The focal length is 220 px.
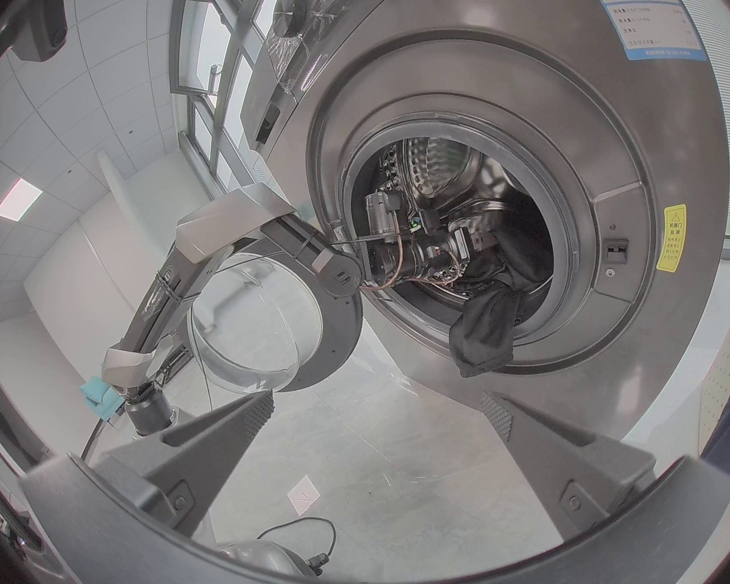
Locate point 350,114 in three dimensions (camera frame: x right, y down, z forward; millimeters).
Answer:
(-18, -199, 208)

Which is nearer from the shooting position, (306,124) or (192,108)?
(306,124)

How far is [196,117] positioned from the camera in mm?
2140

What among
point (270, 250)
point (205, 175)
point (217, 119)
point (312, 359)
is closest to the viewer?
point (270, 250)

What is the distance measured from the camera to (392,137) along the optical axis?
0.190 m

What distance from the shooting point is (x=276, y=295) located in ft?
1.346

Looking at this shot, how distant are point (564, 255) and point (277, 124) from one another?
0.404 metres

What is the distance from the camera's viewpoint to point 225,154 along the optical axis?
2.140 metres

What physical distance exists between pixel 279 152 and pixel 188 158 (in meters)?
4.095

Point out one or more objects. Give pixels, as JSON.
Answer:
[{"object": "black garment", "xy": [486, 334]}]

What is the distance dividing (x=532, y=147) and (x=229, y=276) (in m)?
0.471

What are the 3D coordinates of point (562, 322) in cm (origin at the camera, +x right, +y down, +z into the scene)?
(21.6, 3.6, 19.4)

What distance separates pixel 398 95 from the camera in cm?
15.9

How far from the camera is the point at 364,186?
307 millimetres

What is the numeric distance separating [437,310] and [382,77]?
1.153ft

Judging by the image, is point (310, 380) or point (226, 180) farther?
point (226, 180)

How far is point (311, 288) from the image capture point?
0.417 metres

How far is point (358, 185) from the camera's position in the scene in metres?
0.291
